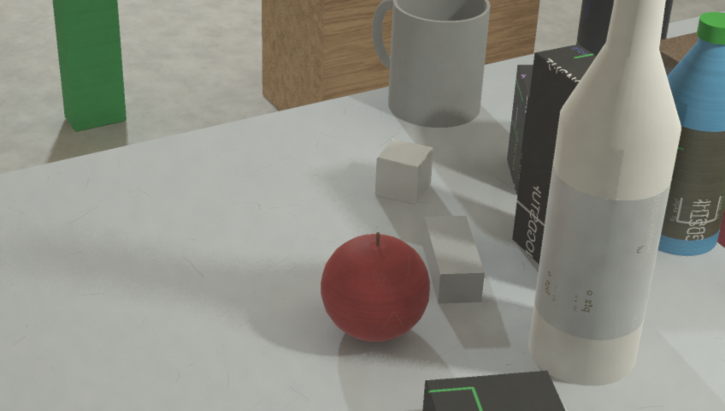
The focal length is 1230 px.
Give an estimate of the distance between the cube @ 403,171 and the block @ 452,259. about 12.8cm
Which one is farther, camera-wise: the surface at 704,183 or the mug @ 434,59? the mug @ 434,59
Less than 200cm from the camera: is that where the bottle @ 698,145 is? Write 1 for yes and 0 for no. 1
